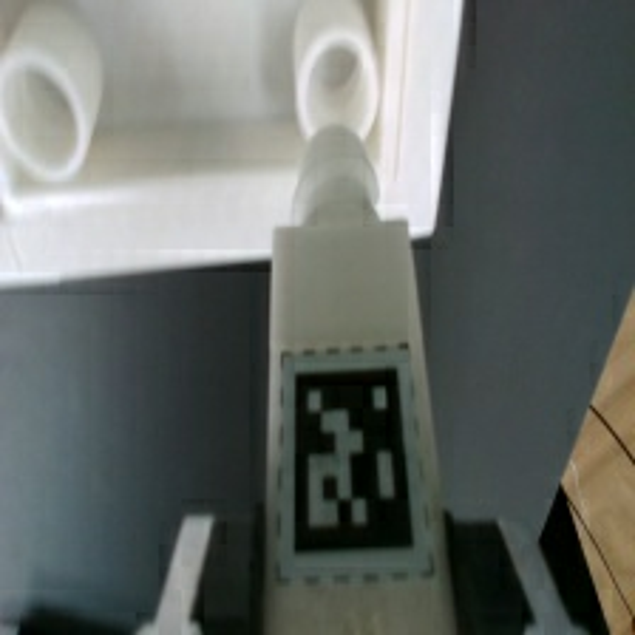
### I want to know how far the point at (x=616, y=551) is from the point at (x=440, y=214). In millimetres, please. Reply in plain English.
Straight-line distance, the point at (x=616, y=551) to the point at (x=440, y=214): 1823 mm.

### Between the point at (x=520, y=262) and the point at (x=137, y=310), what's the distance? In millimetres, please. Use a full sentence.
The point at (x=137, y=310) lies at a distance from the point at (x=520, y=262) of about 220 mm.

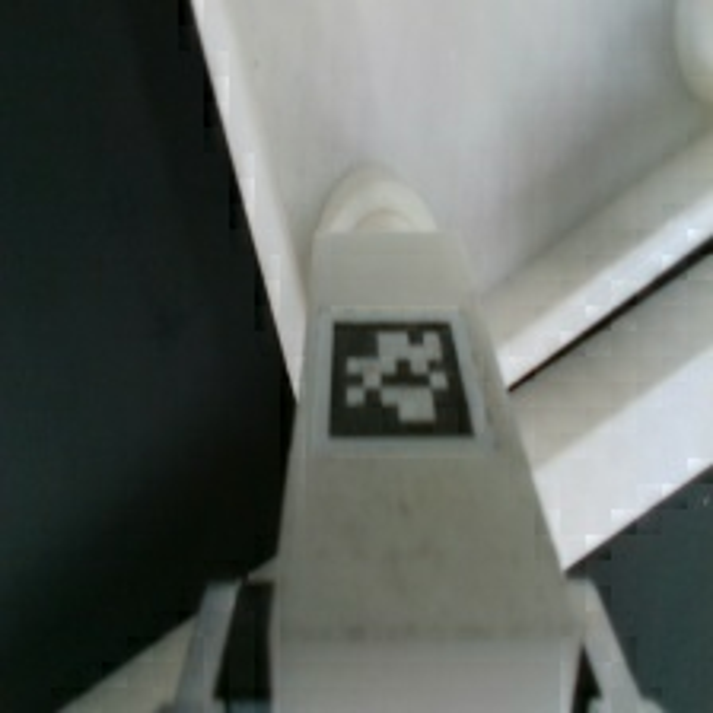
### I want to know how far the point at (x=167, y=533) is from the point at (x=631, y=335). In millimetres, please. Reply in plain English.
Straight-line distance, the point at (x=167, y=533) to the point at (x=631, y=335): 138 mm.

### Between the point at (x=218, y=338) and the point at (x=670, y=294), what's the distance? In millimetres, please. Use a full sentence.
The point at (x=670, y=294) lies at a distance from the point at (x=218, y=338) of about 131 mm.

